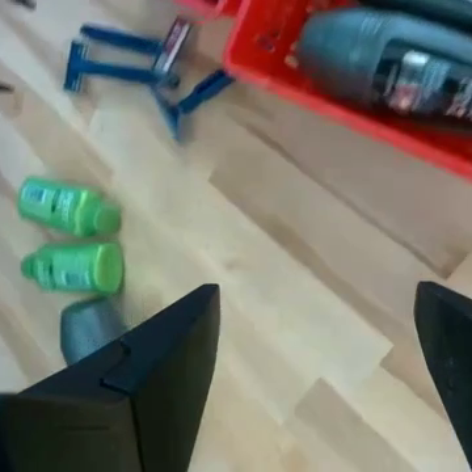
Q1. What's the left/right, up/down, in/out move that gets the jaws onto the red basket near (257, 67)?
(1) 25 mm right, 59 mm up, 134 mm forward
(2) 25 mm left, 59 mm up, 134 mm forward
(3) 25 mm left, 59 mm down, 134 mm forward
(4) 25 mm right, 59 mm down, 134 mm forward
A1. 2

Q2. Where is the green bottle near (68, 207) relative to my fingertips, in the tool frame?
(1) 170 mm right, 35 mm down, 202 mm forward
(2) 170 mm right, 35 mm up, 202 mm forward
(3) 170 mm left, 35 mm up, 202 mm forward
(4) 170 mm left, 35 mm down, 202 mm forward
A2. 4

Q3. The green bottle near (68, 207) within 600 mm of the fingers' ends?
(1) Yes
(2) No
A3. 1

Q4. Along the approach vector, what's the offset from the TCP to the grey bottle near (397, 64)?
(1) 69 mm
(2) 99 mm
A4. 2

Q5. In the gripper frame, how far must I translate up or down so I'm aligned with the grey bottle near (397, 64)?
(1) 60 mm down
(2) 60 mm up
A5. 2

